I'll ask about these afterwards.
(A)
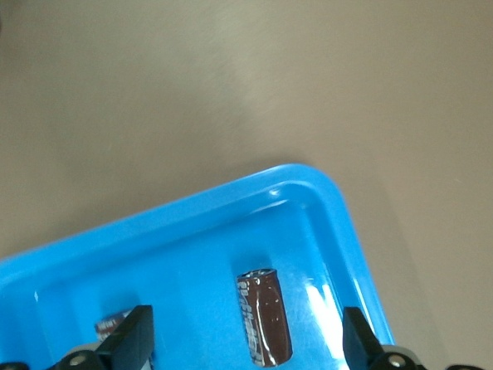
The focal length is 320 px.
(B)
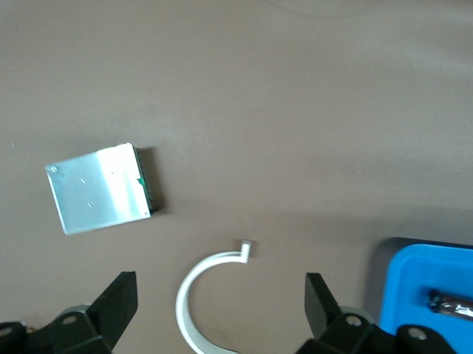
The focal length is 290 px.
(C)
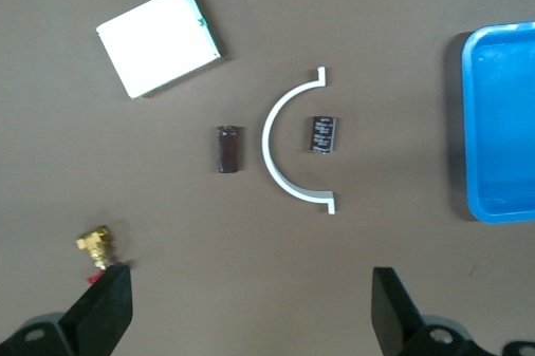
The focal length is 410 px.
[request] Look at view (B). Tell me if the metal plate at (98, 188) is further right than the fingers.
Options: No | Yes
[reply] No
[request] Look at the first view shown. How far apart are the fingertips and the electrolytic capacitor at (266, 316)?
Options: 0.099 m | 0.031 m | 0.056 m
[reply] 0.056 m
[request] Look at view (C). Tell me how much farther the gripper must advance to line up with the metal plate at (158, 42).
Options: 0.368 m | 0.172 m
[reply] 0.368 m
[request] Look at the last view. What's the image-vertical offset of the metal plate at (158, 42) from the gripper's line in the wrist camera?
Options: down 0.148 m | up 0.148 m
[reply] up 0.148 m
